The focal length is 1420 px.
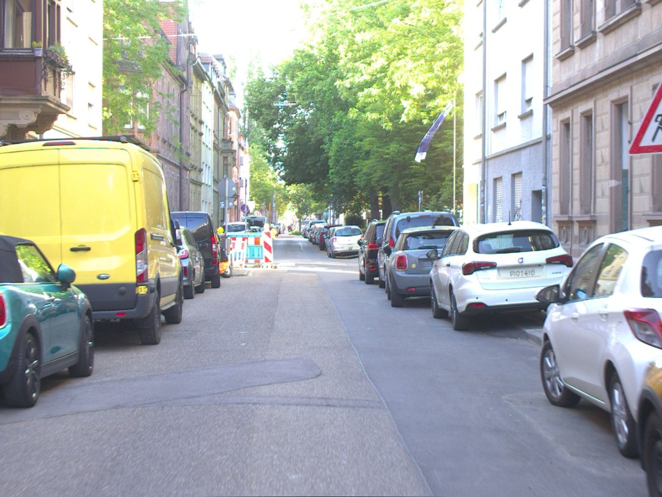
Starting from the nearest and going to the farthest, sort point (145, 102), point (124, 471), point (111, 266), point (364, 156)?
point (124, 471) → point (111, 266) → point (145, 102) → point (364, 156)

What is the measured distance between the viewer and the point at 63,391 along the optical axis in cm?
1286

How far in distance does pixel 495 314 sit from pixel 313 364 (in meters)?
6.08

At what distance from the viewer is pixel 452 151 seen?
235 ft

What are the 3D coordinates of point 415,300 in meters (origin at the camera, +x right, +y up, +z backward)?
(1.54, -0.94, -25.93)

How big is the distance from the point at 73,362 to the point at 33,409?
227cm

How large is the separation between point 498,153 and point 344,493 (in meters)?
34.0

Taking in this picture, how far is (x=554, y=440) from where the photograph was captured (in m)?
10.4

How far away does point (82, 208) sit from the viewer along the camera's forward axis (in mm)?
16540

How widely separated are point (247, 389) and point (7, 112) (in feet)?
61.4

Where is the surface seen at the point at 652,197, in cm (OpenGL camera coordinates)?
(525, 82, -2323)

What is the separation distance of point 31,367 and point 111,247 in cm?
540

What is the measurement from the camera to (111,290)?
16424 mm

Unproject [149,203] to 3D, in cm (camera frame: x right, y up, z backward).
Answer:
(-213, 53, -1663)

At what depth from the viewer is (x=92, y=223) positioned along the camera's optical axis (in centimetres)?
1656

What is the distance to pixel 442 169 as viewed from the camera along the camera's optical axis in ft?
236

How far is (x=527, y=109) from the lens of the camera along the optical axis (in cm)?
3640

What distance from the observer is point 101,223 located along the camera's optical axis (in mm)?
16572

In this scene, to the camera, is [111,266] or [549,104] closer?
[111,266]

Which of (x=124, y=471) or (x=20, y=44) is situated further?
(x=20, y=44)

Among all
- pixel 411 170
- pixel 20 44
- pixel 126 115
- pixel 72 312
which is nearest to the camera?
pixel 72 312

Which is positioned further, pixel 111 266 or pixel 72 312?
pixel 111 266

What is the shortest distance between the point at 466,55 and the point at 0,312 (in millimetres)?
41113
